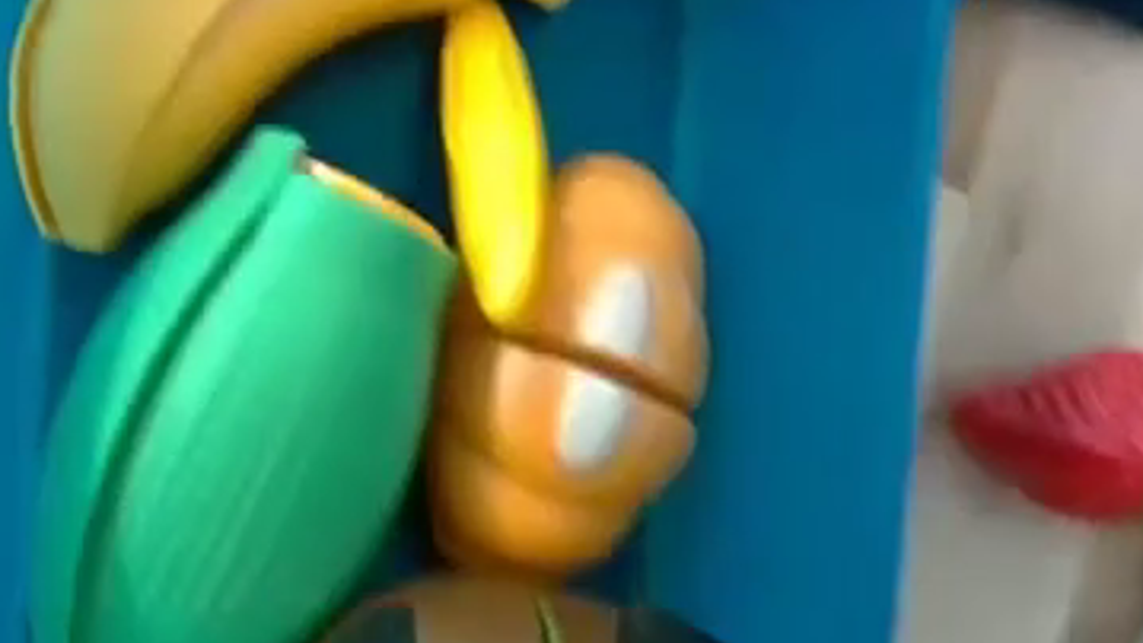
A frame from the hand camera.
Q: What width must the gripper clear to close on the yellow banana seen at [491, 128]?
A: 0.6 inches
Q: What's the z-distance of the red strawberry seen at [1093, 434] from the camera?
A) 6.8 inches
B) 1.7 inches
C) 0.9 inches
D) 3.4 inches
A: A) 6.8 inches
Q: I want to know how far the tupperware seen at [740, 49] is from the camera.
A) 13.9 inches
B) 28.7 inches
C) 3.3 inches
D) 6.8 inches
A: D) 6.8 inches
